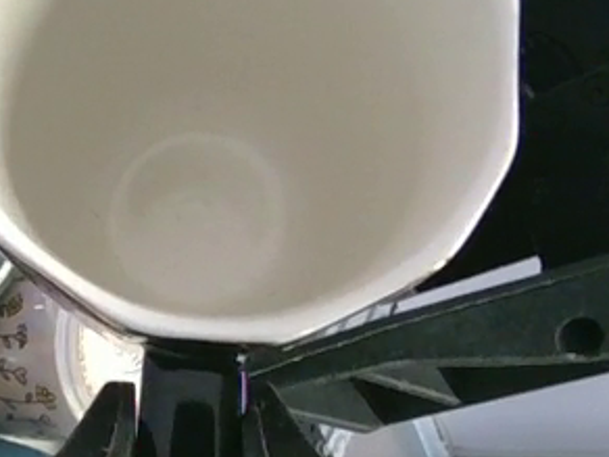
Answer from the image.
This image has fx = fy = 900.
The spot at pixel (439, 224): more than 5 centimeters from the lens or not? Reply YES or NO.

YES

